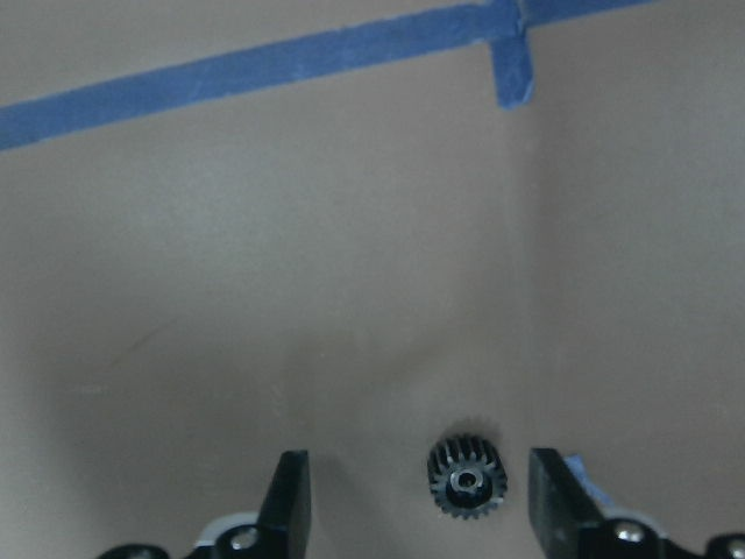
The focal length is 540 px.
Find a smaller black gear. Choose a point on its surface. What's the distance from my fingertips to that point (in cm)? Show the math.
Where the fingertips would meet: at (417, 475), depth ≈ 16.0 cm
Smaller black gear: at (463, 465), depth ≈ 15.3 cm
Ahead = object depth - fingertip depth = 15.3 - 16.0 = -0.7 cm
Right of the fingertips ≈ 1.3 cm
Down from the fingertips ≈ -0.6 cm
Total distance = √(ahead² + right² + down²) = √((-0.7)² + 1.3² + (-0.6)²) = 1.6 cm
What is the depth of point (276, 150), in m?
0.139
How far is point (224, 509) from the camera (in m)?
0.164
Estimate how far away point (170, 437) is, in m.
0.158
